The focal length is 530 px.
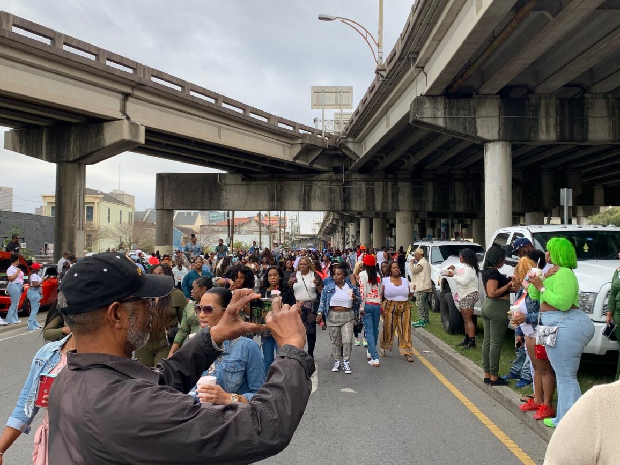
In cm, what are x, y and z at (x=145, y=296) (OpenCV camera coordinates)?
(-59, 23, 188)

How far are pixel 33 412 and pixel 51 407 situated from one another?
6.50 feet

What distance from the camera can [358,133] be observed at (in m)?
26.2

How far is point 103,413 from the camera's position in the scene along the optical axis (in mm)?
1545

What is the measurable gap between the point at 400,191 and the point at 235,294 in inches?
1186

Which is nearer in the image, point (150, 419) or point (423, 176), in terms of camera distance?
point (150, 419)

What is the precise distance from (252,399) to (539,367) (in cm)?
512

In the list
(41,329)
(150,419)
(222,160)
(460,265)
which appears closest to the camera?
(150,419)

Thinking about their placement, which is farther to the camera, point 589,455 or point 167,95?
point 167,95

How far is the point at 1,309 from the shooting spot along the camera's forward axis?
15.5 meters

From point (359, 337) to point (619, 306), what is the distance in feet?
21.9

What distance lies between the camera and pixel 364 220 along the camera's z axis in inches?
2386

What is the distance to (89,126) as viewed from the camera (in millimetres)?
21233

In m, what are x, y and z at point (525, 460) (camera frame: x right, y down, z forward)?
(1.99, 2.11, 4.97)

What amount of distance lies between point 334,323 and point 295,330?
6.95 metres

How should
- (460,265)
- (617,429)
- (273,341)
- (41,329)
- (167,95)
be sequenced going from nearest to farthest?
(617,429), (273,341), (460,265), (41,329), (167,95)

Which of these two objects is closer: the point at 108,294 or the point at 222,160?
the point at 108,294

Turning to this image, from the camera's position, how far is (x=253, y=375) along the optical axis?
3646 millimetres

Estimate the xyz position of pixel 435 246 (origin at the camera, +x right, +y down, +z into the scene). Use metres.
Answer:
(3.87, 0.43, 16.54)

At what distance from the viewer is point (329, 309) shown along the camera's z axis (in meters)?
8.89

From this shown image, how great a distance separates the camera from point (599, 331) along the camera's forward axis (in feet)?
22.7

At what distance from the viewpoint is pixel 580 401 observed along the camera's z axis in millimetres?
2092

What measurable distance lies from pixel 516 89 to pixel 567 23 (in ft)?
19.2
